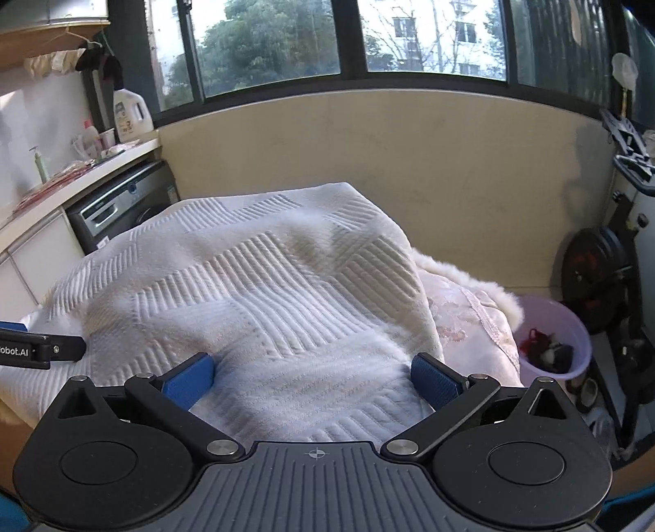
The spot at (x=255, y=152) — depth? (in cm)
Roughly 120 cm
So how far is the spot at (x=255, y=152) from the spot at (x=370, y=167)? (in cm)
Roughly 48 cm
How far away does the spot at (x=562, y=274) sit from the point where this was shot? (in cm)
Roughly 113 cm
Which of the spot at (x=427, y=121) and the spot at (x=519, y=269) is at the front, depth-wise?
The spot at (x=427, y=121)
Of the two, the spot at (x=370, y=167) and the spot at (x=62, y=214), which one is farther back?
The spot at (x=370, y=167)
Checking: how far is the spot at (x=346, y=165) from my camera right now? (in cm)
Roughly 118 cm
